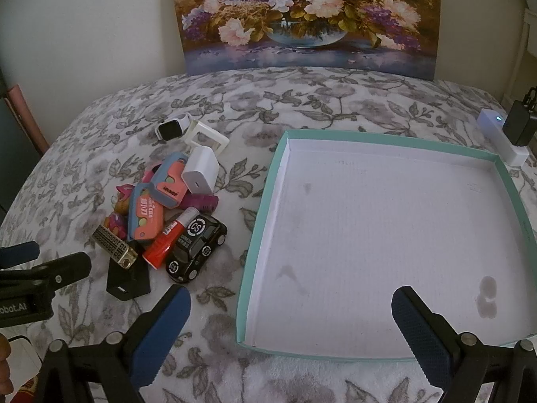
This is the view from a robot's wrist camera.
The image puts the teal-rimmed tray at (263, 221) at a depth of 0.21 m.
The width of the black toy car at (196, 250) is 0.03 m.
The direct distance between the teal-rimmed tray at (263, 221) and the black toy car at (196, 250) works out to 0.07 m.
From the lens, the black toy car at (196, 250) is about 0.20 m away.
